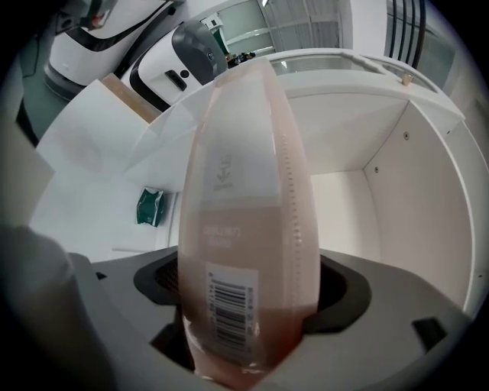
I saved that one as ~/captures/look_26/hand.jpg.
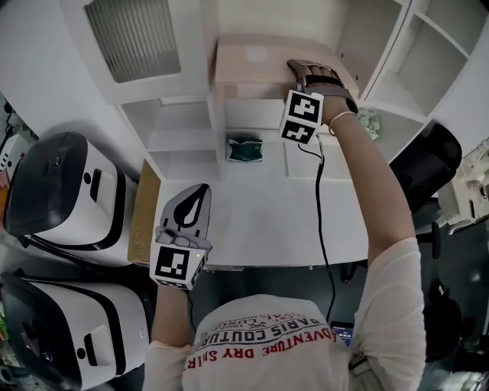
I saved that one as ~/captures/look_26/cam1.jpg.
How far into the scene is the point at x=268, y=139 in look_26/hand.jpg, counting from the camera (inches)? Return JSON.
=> {"estimate_in": 3.4}
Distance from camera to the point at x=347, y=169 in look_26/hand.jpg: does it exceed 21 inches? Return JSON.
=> {"estimate": false}
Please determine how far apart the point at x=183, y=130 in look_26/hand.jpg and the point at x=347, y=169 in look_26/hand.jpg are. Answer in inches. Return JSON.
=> {"estimate_in": 15.6}
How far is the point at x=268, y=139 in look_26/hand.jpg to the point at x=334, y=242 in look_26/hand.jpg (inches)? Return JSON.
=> {"estimate_in": 10.8}
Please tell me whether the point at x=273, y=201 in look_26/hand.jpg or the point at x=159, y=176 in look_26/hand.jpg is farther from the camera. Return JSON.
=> {"estimate": "point at x=159, y=176 in look_26/hand.jpg"}
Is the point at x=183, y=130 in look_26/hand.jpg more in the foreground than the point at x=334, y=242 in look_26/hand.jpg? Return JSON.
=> {"estimate": true}
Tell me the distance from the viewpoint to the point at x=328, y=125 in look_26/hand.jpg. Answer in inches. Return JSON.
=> {"estimate_in": 5.8}
